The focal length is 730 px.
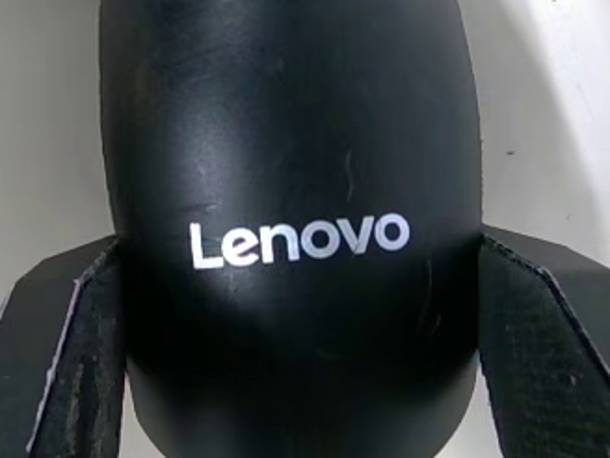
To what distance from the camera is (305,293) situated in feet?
0.27

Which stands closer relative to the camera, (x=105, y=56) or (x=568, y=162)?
(x=105, y=56)

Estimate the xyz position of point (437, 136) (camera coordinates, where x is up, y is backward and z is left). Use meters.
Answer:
(0.012, -0.093, -0.016)

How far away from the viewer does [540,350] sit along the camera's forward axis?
0.250 ft

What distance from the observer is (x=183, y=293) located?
0.09m

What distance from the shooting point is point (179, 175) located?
0.09 m

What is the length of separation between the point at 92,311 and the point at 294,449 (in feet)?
0.10

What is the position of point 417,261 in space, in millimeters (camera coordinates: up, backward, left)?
(-4, -88, -13)

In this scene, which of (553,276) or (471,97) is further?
(471,97)

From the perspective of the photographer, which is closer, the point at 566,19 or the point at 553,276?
the point at 553,276

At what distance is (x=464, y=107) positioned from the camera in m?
0.10

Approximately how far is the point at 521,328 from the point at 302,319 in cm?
2.4

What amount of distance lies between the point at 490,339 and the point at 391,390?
0.01m

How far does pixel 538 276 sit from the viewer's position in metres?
0.08

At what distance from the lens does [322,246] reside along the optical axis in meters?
0.08

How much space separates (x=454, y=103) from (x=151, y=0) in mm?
43

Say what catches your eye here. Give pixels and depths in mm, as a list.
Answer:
- cover [278,138]: 86 mm

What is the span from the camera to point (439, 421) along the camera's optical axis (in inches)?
3.70
